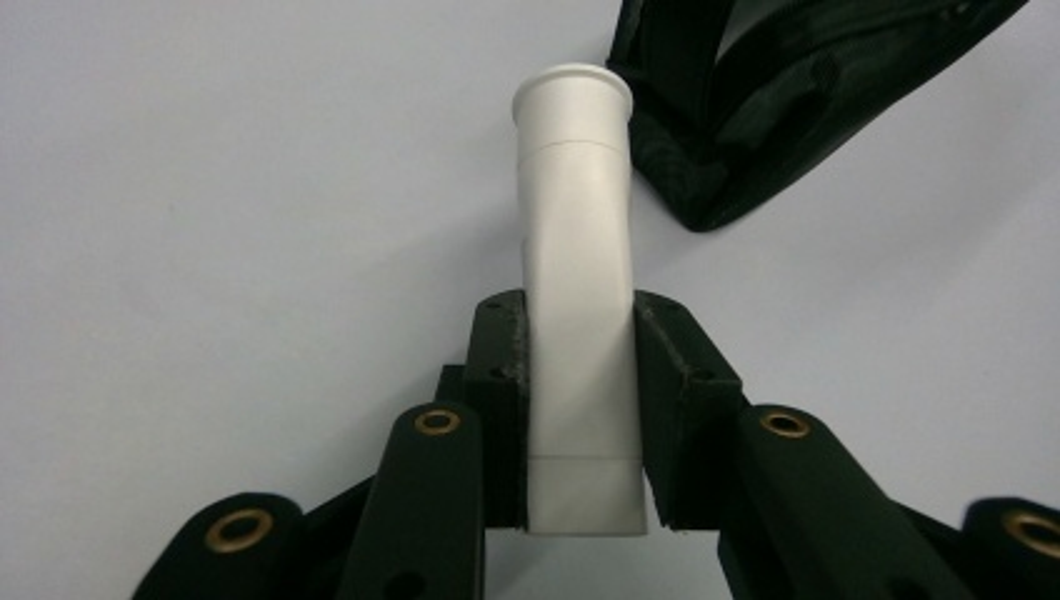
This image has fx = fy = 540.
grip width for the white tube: 1.9 cm
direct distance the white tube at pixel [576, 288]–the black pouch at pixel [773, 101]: 7.6 cm
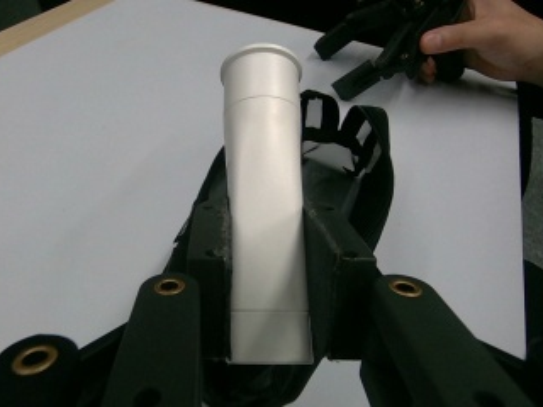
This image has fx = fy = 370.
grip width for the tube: 2.0 cm
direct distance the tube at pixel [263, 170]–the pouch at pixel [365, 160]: 18.5 cm
